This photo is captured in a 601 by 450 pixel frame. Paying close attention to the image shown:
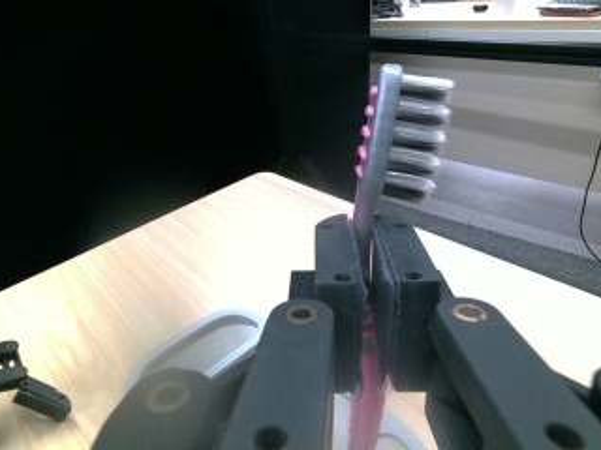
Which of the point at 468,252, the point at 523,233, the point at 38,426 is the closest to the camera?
the point at 38,426

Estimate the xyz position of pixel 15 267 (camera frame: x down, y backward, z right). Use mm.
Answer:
(115, -1152, -773)

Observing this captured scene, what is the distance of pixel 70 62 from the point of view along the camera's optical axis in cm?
108.1

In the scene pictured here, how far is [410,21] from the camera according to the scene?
139.0 centimetres

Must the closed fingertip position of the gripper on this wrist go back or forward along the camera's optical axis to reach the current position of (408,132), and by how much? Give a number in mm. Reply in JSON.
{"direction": "back", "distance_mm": 17}

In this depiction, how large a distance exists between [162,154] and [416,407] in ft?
3.922

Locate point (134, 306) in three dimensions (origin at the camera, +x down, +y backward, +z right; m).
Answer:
(0.086, -0.441, -0.175)

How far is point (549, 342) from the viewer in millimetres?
319

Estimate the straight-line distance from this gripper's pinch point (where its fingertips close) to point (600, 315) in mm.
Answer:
336

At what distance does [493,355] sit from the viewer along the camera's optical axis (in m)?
0.057

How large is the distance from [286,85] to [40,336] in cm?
115.7

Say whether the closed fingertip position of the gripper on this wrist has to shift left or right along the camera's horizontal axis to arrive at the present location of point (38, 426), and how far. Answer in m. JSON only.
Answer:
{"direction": "left", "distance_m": 0.220}

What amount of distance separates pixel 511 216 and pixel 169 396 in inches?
69.54

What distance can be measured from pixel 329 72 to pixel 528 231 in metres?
0.950

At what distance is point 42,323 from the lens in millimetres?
440

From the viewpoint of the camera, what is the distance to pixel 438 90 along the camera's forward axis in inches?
3.56

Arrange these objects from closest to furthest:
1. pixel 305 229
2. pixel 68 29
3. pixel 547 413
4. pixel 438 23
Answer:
pixel 547 413 → pixel 305 229 → pixel 68 29 → pixel 438 23

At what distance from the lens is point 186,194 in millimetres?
1407

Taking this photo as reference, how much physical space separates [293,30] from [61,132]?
2.553 feet

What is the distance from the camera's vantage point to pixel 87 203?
1.206 meters

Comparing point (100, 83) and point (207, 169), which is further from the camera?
point (207, 169)

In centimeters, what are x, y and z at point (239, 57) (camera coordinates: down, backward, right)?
(-58.1, -142.0, -20.8)

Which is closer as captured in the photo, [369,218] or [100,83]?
[369,218]

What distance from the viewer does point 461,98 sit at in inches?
56.21

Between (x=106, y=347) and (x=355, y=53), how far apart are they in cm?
121.8

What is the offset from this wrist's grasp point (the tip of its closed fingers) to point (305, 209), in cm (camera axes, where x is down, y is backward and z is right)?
(-2.8, -45.3, -0.8)

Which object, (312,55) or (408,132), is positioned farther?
(312,55)
